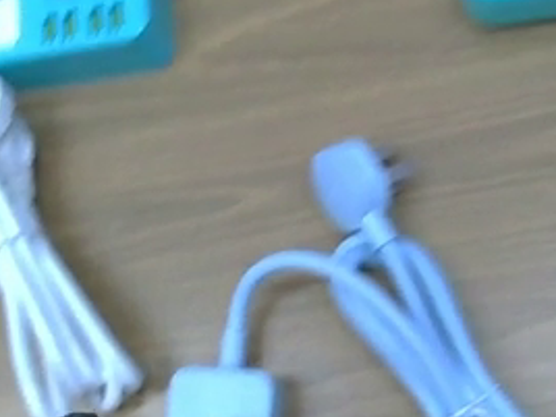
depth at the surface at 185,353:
364 millimeters
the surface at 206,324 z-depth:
366 millimeters
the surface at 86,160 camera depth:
403 millimeters
